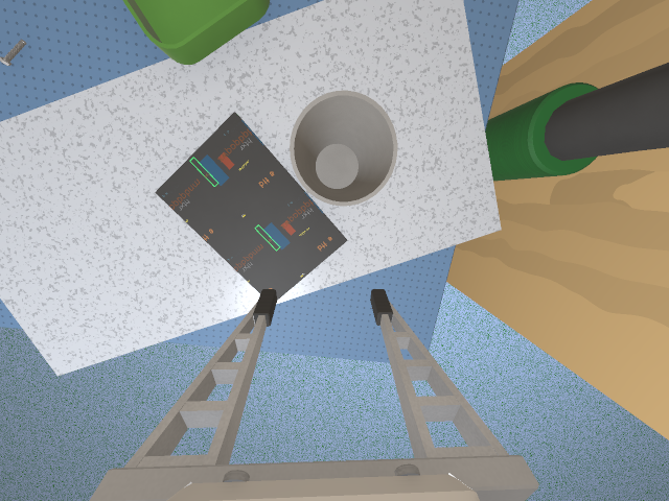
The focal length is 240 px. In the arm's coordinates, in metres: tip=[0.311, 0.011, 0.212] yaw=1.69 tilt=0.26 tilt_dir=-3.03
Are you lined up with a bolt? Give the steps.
Bolt: pixel (13, 52)
Going straight down, the gripper lands at: (324, 238)
Gap right in the image: about -0.296 m
Gap up in the image: about 0.177 m
Image right, in the arm's axes = (cos(yaw), sin(yaw)) = (cos(1.69), sin(1.69)) = (-0.119, 0.993)
Image up, in the arm's axes = (-sin(yaw), cos(yaw)) = (-0.993, -0.119)
Move = gap right * image right + gap up * image up = -0.296 * (-0.119, 0.993) + 0.177 * (-0.993, -0.119) = (-0.141, -0.315) m
Goal = tip + move = (0.311, 0.011) + (-0.141, -0.315) = (0.170, -0.304) m
Length of the move = sqrt((-0.141)^2 + (-0.315)^2) = 0.345 m
Lined up (within 0.02 m)? 0.345 >= 0.02, so no
